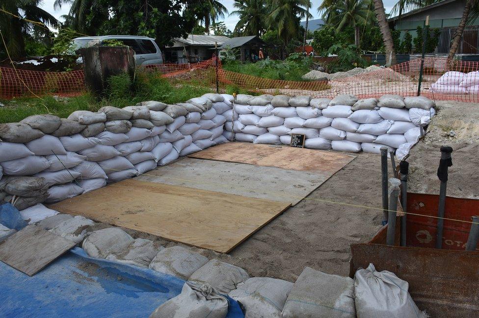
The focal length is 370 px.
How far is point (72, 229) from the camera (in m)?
3.068
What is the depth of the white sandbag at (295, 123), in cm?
634.0
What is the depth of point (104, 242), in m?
2.775
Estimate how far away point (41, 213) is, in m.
3.550
